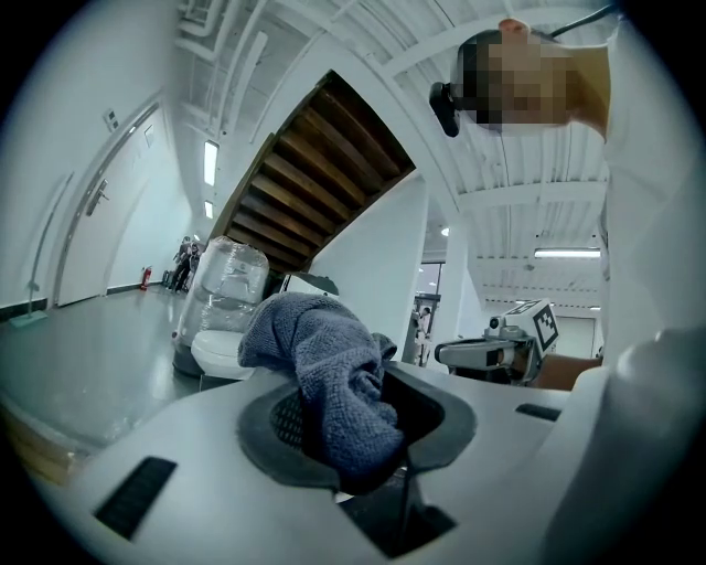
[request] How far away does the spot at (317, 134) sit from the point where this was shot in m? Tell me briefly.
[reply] In this image, the depth of the spot at (317, 134) is roughly 1.19 m.
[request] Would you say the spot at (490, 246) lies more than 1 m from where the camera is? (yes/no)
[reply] Yes
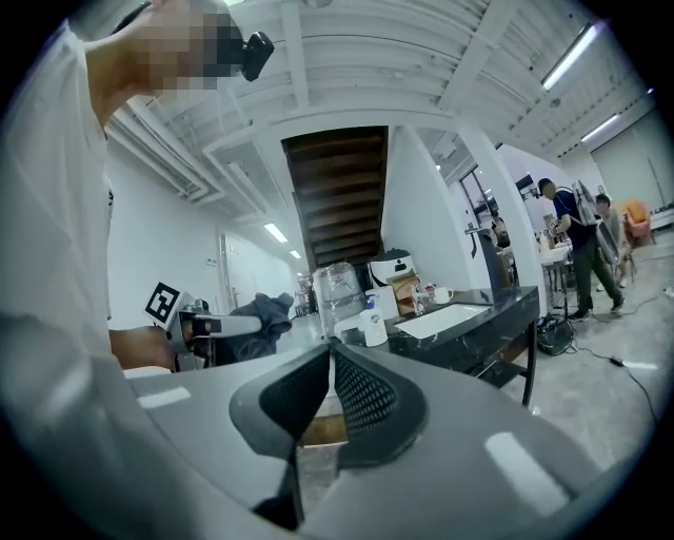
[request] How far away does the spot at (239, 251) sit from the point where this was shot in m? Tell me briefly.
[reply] In this image, the depth of the spot at (239, 251) is roughly 2.55 m.
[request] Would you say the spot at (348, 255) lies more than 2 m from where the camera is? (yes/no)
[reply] Yes
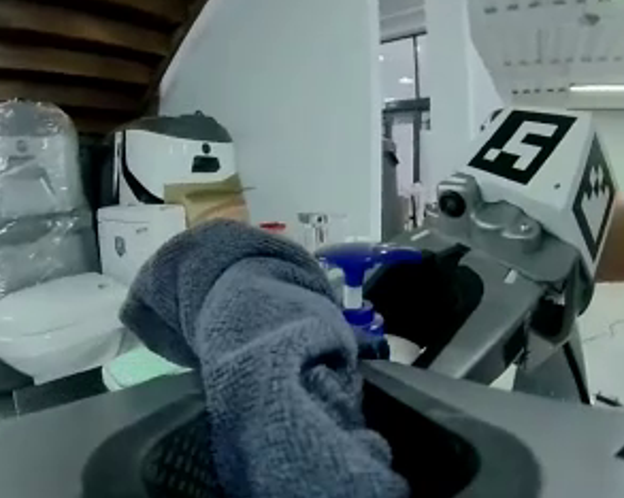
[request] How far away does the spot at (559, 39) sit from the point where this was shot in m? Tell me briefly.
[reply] In this image, the depth of the spot at (559, 39) is roughly 2.61 m.
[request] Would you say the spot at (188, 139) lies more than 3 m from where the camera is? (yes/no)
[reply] No
